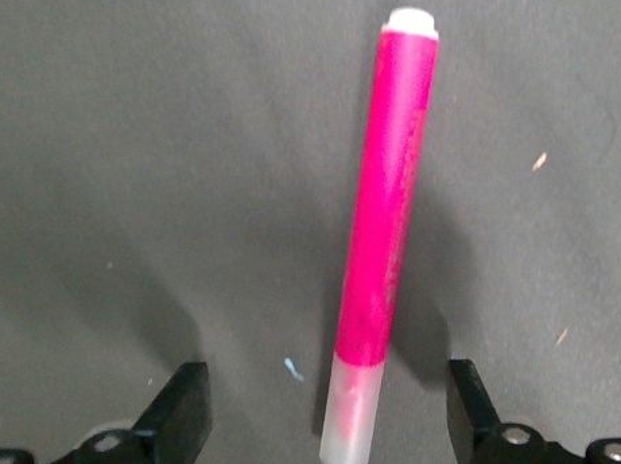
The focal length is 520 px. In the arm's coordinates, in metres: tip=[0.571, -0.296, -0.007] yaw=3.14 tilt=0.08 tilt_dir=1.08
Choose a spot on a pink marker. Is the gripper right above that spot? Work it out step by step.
Pink marker: at (407, 39)
Spot straight below the gripper: (329, 404)
Offset right in the picture ≈ 0.025 m
Offset up in the picture ≈ 0.108 m
Picture right, in the arm's axes = (cos(yaw), sin(yaw)) = (cos(3.14), sin(3.14)) = (-1.000, 0.002)
Picture up, in the arm's axes = (-sin(yaw), cos(yaw)) = (-0.002, -1.000)
Move = offset right × picture right + offset up × picture up = 0.025 × (-1.000, 0.002) + 0.108 × (-0.002, -1.000) = (-0.025, -0.108) m
Goal = tip + move = (0.571, -0.296) + (-0.025, -0.108) = (0.546, -0.404) m
Distance to move = √((-0.025)² + (-0.108)²) = 0.111 m
Lined up (within 0.02 m)? 0.111 ≥ 0.02, so no
